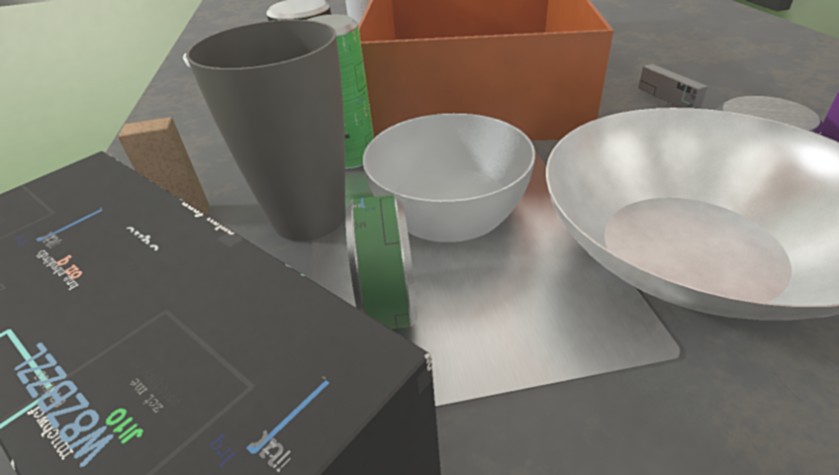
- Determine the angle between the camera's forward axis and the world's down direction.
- 50°
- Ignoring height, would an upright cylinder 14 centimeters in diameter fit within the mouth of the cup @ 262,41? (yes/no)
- no
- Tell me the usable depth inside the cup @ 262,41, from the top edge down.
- 15 centimeters
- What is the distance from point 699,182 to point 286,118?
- 33 centimeters
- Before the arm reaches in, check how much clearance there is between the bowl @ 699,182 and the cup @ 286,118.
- 15 centimeters
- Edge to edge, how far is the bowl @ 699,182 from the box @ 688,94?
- 14 centimeters
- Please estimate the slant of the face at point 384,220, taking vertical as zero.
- 76°
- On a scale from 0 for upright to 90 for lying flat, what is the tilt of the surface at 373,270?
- 36°
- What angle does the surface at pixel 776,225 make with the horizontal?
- 38°
